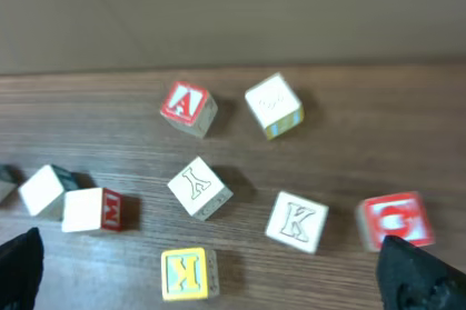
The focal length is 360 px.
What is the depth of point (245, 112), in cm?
28.9
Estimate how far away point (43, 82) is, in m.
0.357
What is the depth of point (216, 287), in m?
0.237
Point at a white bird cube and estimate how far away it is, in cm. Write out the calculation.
Position in the image: (202, 193)
Edge pixels: (182, 171), (216, 209)
Apparent size = √((216 - 182)² + (209 - 171)²) = 51 px
Physical size ≈ 3.7 cm
Distance from the camera = focal length × physical size / apparent size = 360 × 3.7 / 51 = 26.1 cm
